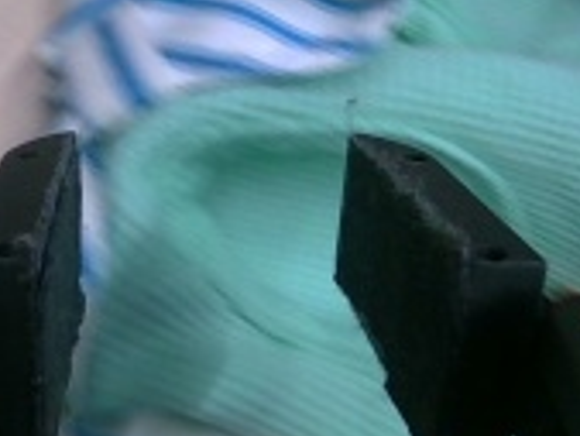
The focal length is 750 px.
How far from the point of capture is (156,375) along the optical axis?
13.9cm

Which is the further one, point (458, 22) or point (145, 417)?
point (458, 22)

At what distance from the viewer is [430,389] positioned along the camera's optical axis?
83 millimetres

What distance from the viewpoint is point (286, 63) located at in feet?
0.470

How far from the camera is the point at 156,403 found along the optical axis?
0.140 meters

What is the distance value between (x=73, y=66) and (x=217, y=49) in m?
0.032

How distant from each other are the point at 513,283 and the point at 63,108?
110 millimetres

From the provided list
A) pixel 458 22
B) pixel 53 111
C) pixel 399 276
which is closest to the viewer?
pixel 399 276

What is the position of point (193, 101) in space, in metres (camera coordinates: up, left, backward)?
(0.022, 0.018, -0.140)

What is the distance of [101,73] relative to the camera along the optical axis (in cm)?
14.6

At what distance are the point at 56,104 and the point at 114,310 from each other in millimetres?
54

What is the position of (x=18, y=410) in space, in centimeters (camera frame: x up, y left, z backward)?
(-1.9, 2.7, -7.3)

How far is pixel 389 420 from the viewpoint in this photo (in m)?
0.154

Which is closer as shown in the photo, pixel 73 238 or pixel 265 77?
pixel 73 238

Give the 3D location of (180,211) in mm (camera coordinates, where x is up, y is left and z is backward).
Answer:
(1, 22, -144)

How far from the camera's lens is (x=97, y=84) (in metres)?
0.146

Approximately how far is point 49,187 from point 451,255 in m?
0.045

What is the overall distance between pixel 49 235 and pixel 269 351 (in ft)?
0.238

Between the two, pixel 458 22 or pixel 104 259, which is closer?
pixel 104 259

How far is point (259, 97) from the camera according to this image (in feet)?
0.465

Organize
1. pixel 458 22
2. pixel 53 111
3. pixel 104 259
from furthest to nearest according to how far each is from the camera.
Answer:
1. pixel 458 22
2. pixel 53 111
3. pixel 104 259

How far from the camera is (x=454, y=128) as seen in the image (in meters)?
0.137
